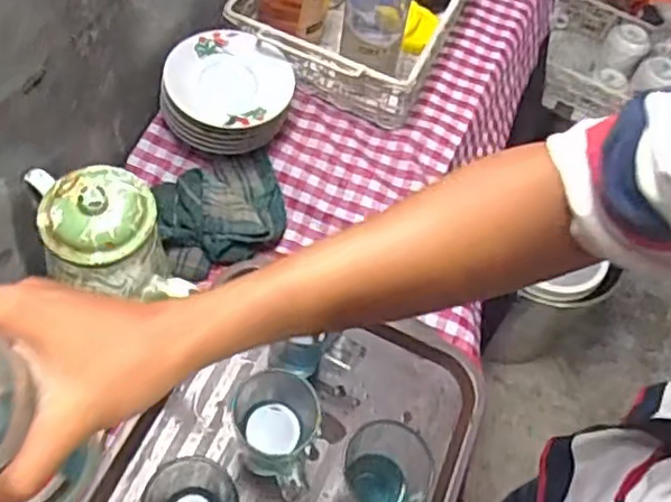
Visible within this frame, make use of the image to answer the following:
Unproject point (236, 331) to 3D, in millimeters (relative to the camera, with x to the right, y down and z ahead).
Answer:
(-51, 40, 368)

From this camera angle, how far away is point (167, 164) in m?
0.849

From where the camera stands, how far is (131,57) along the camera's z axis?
76.4cm

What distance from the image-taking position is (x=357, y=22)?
0.817 meters

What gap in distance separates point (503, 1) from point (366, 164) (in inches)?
15.98

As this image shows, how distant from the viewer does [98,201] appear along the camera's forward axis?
1.876 feet

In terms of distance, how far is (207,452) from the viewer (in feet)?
2.334

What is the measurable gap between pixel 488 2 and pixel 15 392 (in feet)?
3.047

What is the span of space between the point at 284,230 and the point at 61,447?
0.515 metres

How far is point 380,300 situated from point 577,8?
1403mm

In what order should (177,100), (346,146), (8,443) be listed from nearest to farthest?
(8,443) < (177,100) < (346,146)

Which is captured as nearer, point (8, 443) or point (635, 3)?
point (8, 443)

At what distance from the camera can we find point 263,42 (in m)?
0.836

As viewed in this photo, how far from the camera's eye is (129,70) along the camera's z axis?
0.771 m

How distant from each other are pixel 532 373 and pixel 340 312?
4.296ft

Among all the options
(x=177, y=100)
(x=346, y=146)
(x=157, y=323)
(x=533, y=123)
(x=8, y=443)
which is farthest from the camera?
(x=533, y=123)

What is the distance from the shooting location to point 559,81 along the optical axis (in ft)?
4.819

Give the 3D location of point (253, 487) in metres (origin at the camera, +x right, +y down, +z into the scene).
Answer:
(-0.078, 0.218, 0.695)

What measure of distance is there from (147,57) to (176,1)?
7.4cm

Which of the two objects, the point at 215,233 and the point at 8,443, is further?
the point at 215,233

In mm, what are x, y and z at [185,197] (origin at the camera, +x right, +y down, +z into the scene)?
(-170, -61, 806)

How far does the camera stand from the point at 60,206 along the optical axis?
1.899 ft

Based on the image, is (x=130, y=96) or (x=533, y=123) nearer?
(x=130, y=96)
